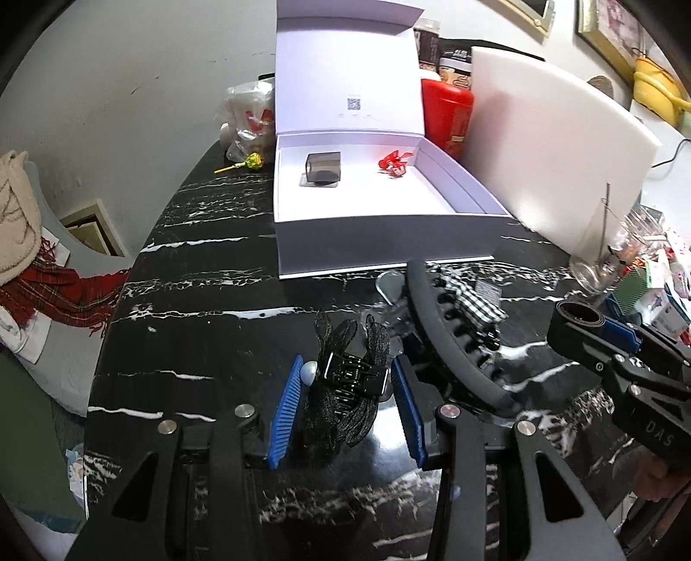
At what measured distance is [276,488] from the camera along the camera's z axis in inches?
4.75

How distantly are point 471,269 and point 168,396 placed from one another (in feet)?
0.95

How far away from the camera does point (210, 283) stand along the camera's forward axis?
21.6 cm

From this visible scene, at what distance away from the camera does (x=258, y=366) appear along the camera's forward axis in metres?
0.17

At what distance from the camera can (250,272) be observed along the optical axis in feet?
0.75

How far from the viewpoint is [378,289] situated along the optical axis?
0.21 meters

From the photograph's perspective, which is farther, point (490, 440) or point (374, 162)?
point (374, 162)

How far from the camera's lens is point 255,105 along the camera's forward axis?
298mm

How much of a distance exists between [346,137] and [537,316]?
1.101 feet

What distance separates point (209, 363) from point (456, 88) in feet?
1.56

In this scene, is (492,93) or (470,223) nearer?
(470,223)

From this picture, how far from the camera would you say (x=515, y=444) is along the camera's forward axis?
57 millimetres

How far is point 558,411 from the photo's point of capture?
0.494 ft

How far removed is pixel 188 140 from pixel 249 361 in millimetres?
590

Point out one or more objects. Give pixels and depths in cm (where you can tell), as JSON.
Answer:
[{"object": "red propeller", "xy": [393, 163], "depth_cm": 34.7}, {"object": "mesh bow", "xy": [352, 380]}, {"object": "open white box", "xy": [367, 207]}, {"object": "lollipop", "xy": [248, 163], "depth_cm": 34.6}, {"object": "dark grey cube", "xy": [323, 169], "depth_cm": 30.6}, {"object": "black marble table", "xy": [194, 311], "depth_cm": 19.6}]

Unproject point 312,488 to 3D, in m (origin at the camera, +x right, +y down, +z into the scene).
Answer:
(-0.018, 0.115, 0.123)

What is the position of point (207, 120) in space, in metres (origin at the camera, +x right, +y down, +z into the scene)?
(-0.309, -0.390, 0.449)

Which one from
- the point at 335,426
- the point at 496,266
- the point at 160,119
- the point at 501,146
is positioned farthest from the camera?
the point at 160,119
